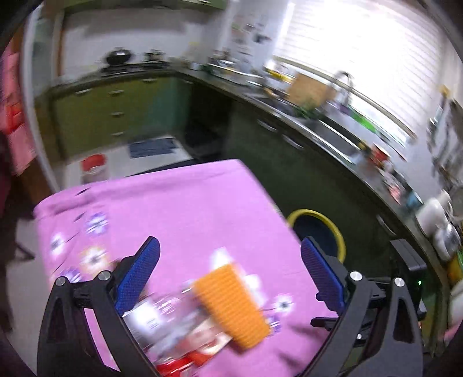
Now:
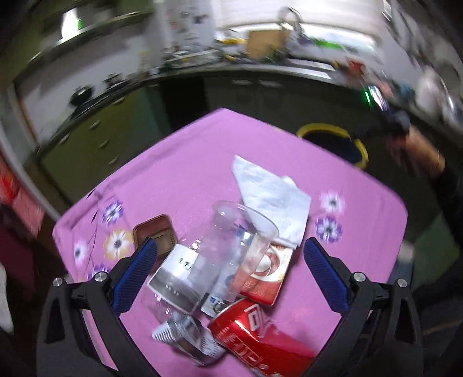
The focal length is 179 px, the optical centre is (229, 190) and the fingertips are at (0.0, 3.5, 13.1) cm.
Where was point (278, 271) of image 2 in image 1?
[212, 349]
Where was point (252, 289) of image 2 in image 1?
[190, 353]
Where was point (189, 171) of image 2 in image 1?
[177, 221]
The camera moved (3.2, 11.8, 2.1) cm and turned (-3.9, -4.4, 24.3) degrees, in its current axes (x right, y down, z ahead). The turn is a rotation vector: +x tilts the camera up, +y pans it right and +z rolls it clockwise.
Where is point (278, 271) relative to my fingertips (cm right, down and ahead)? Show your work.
Match in image 1: (212, 349)
Lens distortion: too large to triangulate
Estimated depth ≈ 18.0 cm
Right of the camera ≈ 5.4 cm
Down from the camera ≈ 9.0 cm
From the fingertips = (right, down, depth) − fingertips = (5.4, 9.0, 18.0) − (0.0, 3.5, 13.1) = (5.4, 5.5, 4.9) cm
If I closed now, would that point be between the fingertips? no
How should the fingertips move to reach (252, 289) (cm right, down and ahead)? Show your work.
Match in image 1: (190, 353)
Lens distortion: too large to triangulate
Estimated depth ≈ 17.0 cm
Right of the camera ≈ 2.5 cm
Down from the camera ≈ 10.7 cm
From the fingertips = (right, down, depth) − fingertips = (2.5, 10.7, 17.0) − (0.0, 3.5, 13.1) = (2.5, 7.2, 3.9) cm
If I closed now, would that point be between the fingertips? no
